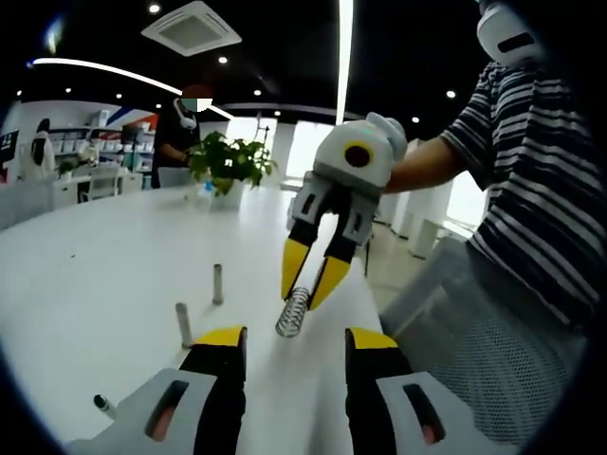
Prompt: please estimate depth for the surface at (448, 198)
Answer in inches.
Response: 128.8 inches.

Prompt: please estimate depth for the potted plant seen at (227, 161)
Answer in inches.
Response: 29.0 inches.

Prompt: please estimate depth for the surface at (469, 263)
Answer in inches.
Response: 7.7 inches.

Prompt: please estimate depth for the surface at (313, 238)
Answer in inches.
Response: 6.7 inches.

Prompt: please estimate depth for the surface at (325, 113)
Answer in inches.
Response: 156.5 inches.

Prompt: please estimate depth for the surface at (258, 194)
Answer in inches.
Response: 54.2 inches.

